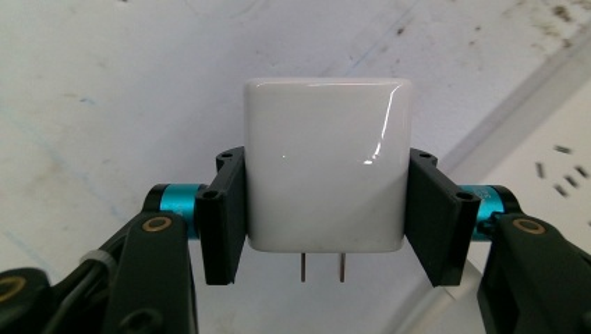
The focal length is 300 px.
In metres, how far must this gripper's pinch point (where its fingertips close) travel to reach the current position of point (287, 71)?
0.076

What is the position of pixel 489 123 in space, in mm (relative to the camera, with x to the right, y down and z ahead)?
(107, -24, 166)

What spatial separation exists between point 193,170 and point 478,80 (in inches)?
6.48

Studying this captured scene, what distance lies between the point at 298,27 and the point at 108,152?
124 mm

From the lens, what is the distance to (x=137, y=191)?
0.167 meters

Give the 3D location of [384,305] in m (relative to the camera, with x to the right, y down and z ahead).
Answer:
(0.051, 0.080, 0.173)

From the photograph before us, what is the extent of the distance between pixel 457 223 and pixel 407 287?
4.68 inches

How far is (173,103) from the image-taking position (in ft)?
0.537

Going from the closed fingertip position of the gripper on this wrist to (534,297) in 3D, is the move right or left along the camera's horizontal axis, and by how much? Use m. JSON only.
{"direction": "right", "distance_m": 0.032}

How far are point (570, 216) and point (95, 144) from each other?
24.3cm

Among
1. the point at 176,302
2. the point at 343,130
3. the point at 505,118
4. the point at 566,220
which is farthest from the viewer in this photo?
the point at 505,118

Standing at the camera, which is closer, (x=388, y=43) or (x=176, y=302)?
(x=176, y=302)

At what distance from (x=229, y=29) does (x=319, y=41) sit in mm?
49

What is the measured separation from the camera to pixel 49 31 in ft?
0.526

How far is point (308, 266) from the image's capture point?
0.561 ft

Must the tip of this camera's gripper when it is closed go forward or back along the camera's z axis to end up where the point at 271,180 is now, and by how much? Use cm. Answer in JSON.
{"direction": "back", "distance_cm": 2.2}

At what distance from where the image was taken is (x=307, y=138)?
0.088m

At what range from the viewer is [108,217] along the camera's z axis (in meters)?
0.168

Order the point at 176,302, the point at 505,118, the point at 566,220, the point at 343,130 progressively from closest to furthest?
1. the point at 176,302
2. the point at 343,130
3. the point at 566,220
4. the point at 505,118

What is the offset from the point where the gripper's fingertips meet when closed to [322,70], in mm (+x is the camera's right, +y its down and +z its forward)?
(5, -54, 52)

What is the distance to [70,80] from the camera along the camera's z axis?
0.162 m

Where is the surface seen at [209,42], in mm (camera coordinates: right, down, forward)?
(-46, -67, 162)

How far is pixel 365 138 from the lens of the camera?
88mm

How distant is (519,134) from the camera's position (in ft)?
0.475

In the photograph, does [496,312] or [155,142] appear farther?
[155,142]

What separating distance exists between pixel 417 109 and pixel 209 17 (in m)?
0.122

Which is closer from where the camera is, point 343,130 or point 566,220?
point 343,130
